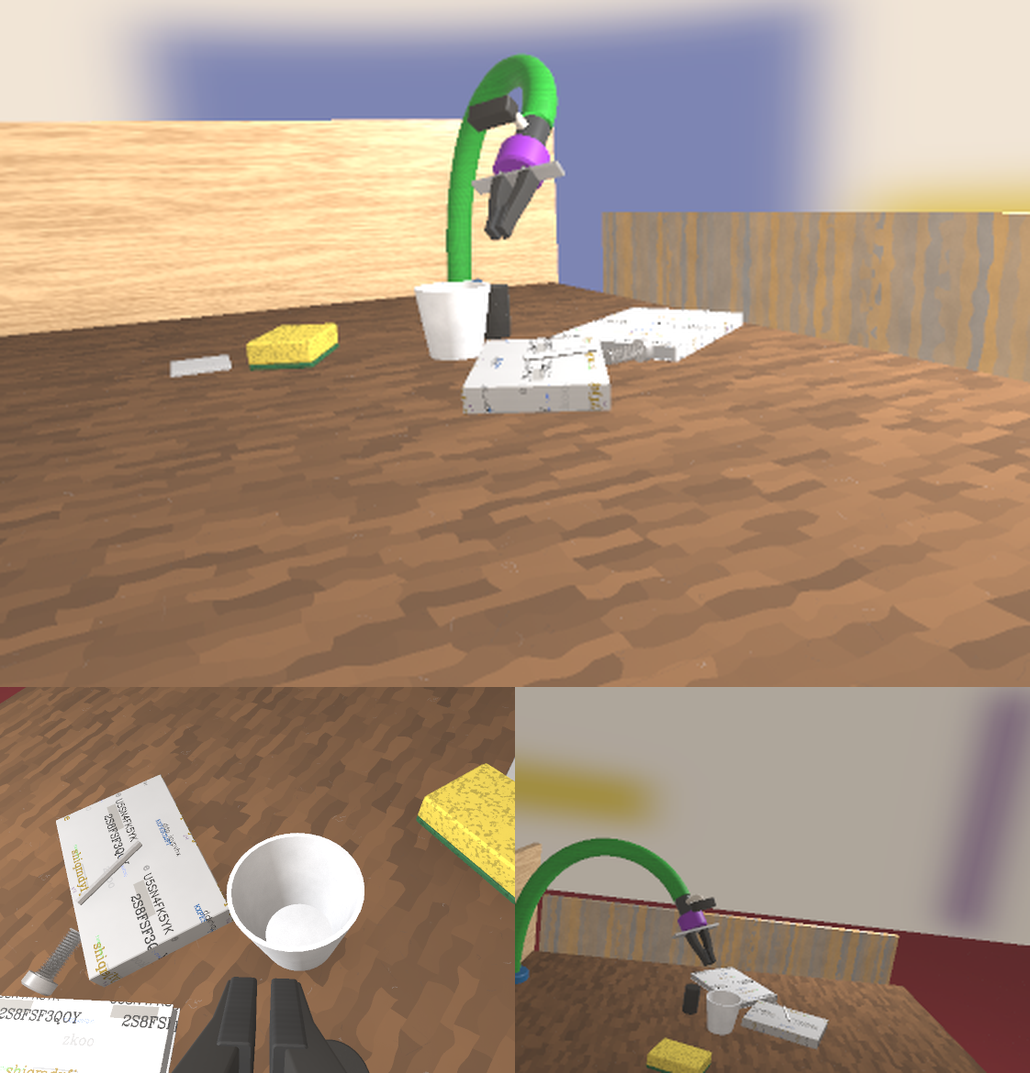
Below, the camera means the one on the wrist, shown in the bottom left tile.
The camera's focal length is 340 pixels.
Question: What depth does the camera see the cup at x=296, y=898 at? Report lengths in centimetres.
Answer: 28.2 cm

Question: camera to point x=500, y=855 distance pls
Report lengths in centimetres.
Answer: 25.5 cm

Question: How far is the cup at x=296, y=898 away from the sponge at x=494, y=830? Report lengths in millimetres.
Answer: 164 mm

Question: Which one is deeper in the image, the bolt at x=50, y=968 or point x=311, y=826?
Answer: point x=311, y=826

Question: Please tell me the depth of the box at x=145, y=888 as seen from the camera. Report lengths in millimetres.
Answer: 296 mm

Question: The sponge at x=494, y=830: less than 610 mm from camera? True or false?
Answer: true

